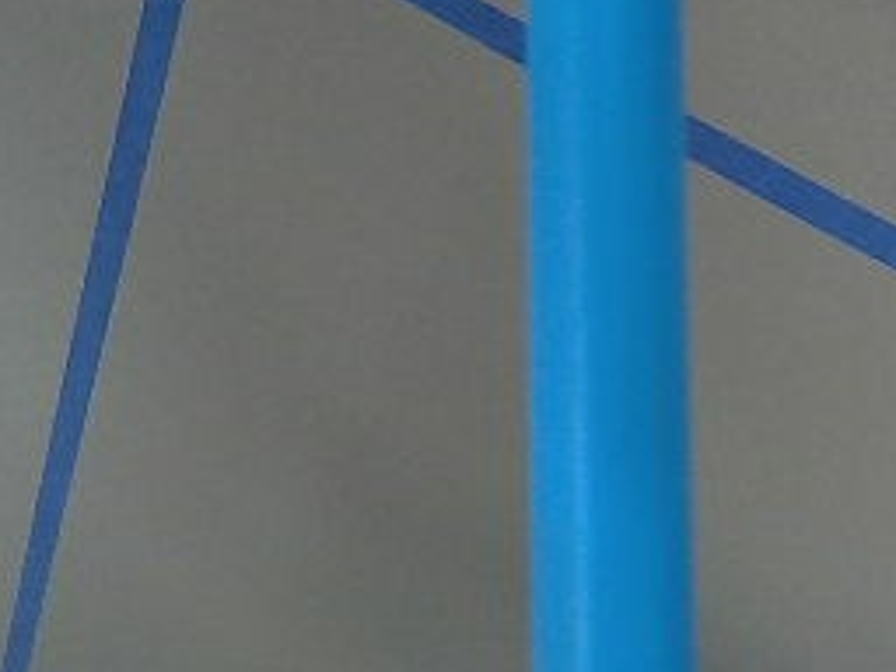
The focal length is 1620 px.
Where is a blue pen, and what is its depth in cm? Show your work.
Pixel: (610, 474)
Opposite edges: (534, 436), (688, 435)
Apparent size = √((688 - 534)² + (436 - 435)²) = 154 px
Physical size ≈ 1.4 cm
Depth = focal length · physical size / apparent size = 1620 · 1.4 / 154 = 14.7 cm
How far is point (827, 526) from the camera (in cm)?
39.6
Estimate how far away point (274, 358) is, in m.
0.445
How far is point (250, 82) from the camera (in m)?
0.395
